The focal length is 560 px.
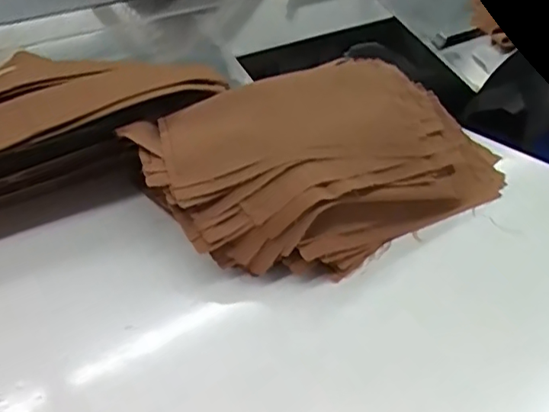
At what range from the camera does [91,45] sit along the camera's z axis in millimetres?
902

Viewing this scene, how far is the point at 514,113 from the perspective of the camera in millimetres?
1216

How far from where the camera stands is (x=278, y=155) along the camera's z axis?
425 mm

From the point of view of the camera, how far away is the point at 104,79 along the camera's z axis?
53.3cm

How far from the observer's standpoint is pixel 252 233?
0.407 m

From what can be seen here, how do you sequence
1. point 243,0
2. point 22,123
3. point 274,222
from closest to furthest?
point 274,222 → point 22,123 → point 243,0

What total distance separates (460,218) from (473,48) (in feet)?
2.069

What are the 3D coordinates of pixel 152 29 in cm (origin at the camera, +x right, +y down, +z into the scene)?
(-19.6, -28.4, 89.6)

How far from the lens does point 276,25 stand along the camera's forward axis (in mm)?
1064

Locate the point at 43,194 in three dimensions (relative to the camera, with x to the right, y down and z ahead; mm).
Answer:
(-209, -10, 504)

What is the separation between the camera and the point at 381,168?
440 mm

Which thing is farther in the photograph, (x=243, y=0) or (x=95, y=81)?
(x=243, y=0)

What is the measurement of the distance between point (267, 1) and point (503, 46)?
0.437m

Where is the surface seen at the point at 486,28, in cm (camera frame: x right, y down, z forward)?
(38.9, -32.5, 102.1)

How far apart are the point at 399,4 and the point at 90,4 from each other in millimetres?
1143

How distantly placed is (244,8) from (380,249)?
730mm

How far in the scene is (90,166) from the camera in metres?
0.486

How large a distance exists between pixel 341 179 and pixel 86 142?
0.226 meters

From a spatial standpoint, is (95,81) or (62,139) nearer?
(62,139)

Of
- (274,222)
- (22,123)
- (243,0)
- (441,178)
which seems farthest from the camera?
(243,0)

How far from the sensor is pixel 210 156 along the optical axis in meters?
0.433

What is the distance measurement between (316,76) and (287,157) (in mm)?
95

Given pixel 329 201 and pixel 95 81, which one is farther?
pixel 95 81
